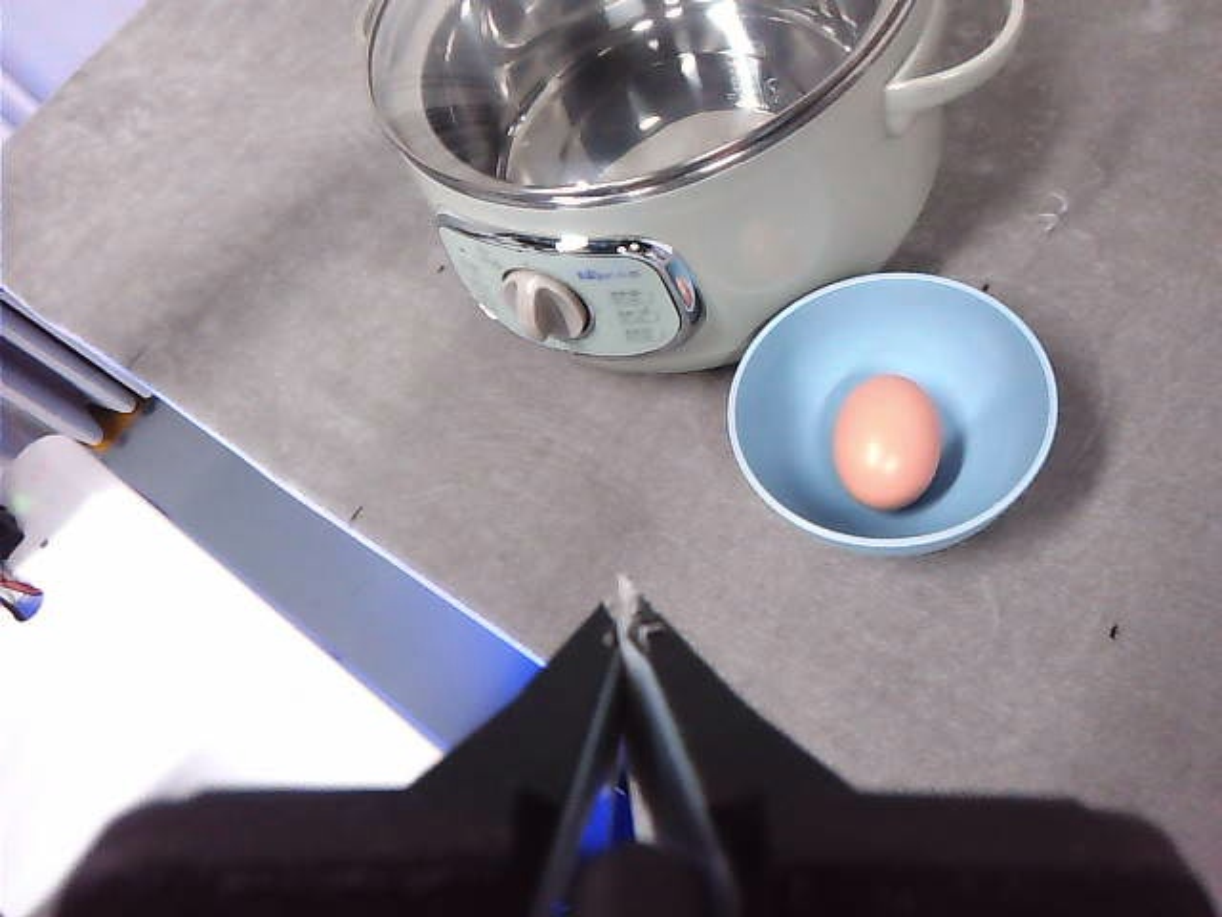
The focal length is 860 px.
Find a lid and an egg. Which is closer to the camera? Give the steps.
Lid: pixel (541, 104), depth ≈ 45.0 cm
Egg: pixel (888, 428), depth ≈ 34.2 cm
Depths: 34.2 < 45.0
Closer: egg
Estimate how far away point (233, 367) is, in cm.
51.9
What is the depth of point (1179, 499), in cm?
33.7
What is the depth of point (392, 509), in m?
0.441
